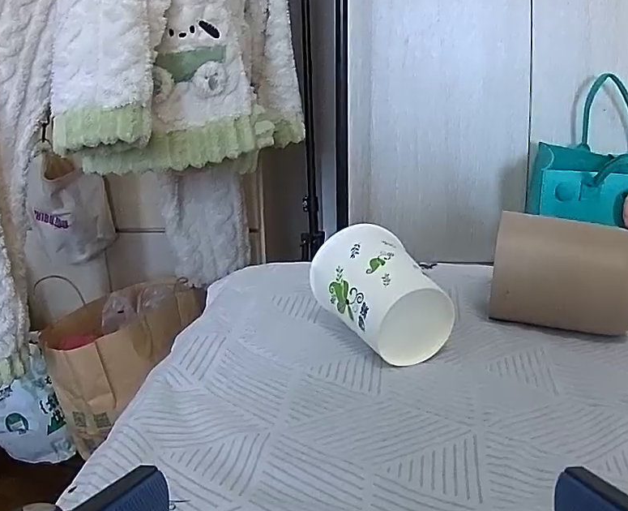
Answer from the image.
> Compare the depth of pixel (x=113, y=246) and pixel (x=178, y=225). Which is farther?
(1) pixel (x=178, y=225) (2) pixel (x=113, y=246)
2
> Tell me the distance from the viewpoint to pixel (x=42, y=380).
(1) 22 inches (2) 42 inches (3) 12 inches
2
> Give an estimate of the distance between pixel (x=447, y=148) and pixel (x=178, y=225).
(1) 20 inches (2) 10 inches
1
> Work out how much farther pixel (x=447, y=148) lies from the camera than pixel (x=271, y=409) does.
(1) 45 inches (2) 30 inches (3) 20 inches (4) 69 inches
2
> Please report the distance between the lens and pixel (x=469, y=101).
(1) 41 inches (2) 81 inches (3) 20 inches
1
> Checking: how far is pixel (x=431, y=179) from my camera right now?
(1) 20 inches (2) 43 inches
2
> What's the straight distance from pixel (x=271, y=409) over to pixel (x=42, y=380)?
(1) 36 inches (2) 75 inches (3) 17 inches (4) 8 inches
1
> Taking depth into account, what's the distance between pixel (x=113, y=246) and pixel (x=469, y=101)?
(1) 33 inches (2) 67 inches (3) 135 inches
1
